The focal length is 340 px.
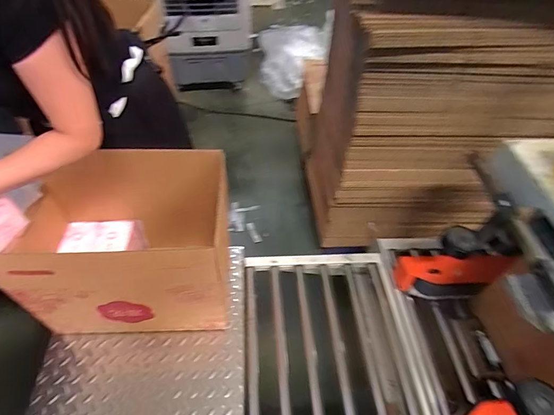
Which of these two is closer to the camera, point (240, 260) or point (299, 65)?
point (240, 260)

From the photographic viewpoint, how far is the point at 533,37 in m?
0.820

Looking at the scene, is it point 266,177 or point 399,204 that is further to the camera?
point 266,177

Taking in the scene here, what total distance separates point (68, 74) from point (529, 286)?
36.49 inches

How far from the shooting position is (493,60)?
34.05 inches

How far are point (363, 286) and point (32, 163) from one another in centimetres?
94.0

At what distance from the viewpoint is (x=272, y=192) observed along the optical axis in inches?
74.83

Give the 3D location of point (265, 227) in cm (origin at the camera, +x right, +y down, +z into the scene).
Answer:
(-5.7, 10.0, 168.7)

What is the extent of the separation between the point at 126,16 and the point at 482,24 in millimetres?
1090

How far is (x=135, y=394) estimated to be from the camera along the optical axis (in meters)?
0.794

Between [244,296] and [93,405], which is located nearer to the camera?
[93,405]

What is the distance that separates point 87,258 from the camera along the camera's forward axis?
0.594m

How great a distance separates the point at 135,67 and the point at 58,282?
0.470m

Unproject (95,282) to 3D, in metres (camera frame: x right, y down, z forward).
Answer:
(-0.358, 0.148, 0.661)

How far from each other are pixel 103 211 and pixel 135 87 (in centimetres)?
35.7

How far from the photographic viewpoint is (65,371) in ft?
2.643

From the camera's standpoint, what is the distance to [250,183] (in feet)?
6.289

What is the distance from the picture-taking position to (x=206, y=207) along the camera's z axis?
91.1cm

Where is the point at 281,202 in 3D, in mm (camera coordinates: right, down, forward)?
(21, -24, 1867)

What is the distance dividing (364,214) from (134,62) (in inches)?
38.26

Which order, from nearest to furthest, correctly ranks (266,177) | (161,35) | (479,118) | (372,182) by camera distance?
(161,35)
(479,118)
(372,182)
(266,177)

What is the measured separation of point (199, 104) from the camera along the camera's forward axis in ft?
7.431

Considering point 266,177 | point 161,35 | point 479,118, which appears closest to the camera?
point 161,35
